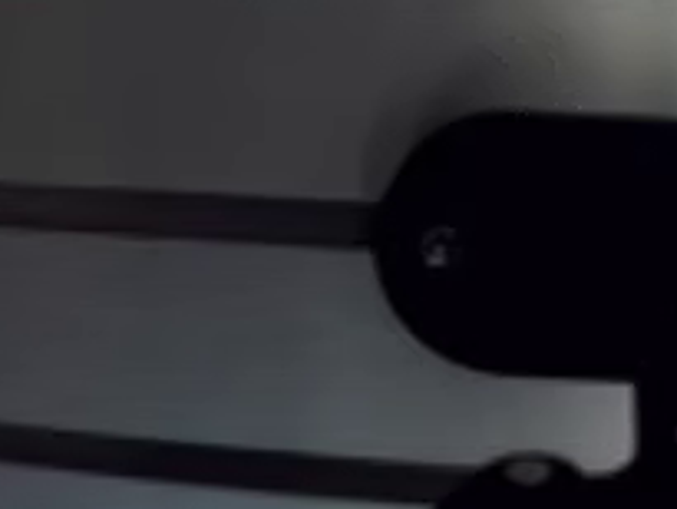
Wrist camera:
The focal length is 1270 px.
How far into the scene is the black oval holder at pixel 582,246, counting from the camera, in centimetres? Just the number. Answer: 21.0
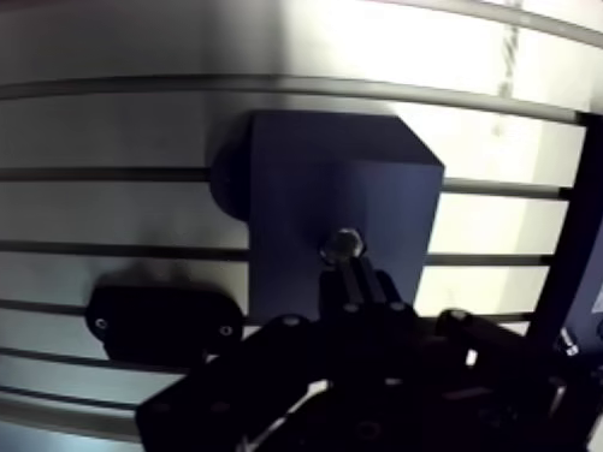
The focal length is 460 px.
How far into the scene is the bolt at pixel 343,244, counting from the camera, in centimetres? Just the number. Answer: 18.3
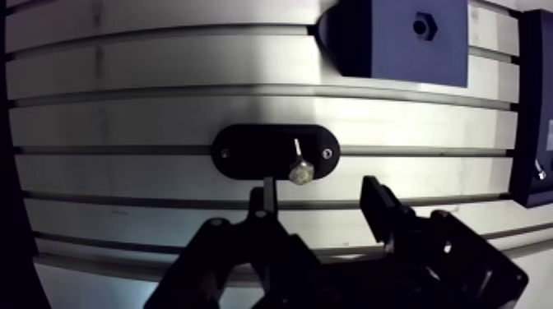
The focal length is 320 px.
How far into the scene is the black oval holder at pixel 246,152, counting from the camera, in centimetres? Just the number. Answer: 24.9
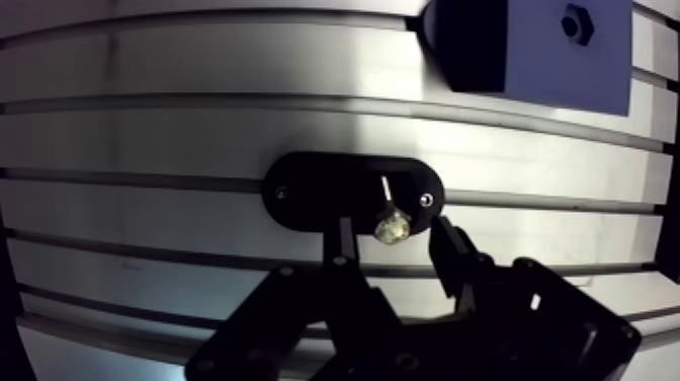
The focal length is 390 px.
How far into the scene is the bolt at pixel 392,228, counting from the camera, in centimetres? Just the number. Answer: 18.0
